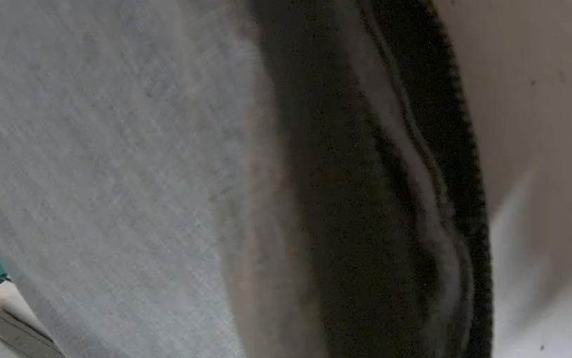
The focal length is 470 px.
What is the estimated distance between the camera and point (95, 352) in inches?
10.91

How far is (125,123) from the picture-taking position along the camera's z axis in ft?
0.455

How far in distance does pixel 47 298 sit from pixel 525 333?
0.255m

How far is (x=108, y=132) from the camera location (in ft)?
0.484

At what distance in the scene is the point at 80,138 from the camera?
0.536 ft

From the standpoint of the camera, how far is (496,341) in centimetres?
11.9

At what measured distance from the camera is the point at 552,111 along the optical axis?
0.092 meters

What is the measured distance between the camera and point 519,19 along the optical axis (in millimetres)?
93

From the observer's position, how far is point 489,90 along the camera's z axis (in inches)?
4.02

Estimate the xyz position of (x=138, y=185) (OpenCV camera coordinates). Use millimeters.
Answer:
(-37, 3, 147)

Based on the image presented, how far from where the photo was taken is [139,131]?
135 millimetres

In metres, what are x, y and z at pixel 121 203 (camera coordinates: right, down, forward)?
(-0.045, 0.008, 0.162)

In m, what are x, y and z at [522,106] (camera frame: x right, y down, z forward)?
(0.051, -0.016, 0.097)
